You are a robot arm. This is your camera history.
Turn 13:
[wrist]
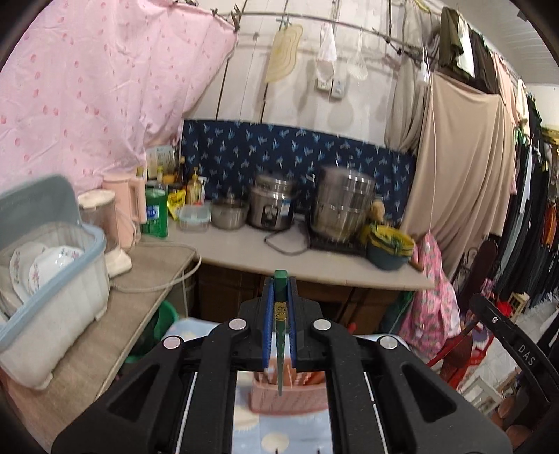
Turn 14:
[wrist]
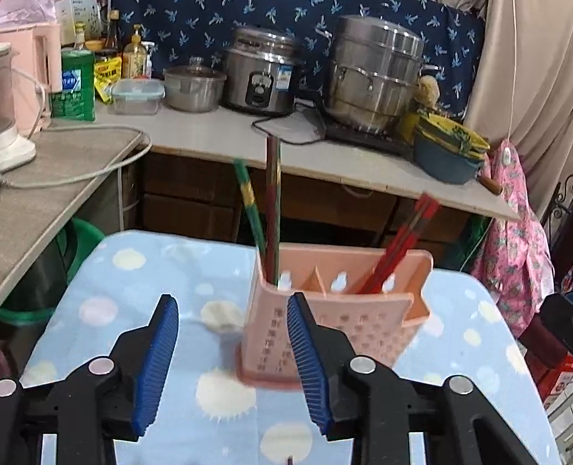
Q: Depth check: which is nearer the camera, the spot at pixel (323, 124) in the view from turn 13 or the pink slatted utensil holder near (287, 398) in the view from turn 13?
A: The pink slatted utensil holder near (287, 398) in the view from turn 13.
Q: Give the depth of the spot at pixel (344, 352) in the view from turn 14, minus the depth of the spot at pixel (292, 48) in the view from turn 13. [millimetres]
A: -720 millimetres.
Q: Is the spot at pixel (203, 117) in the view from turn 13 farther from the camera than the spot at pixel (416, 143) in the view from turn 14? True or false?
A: True.
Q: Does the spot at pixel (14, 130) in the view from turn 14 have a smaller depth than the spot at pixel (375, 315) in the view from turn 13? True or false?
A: True.
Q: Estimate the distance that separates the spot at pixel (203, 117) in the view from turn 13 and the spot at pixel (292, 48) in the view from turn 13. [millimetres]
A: 691 millimetres.
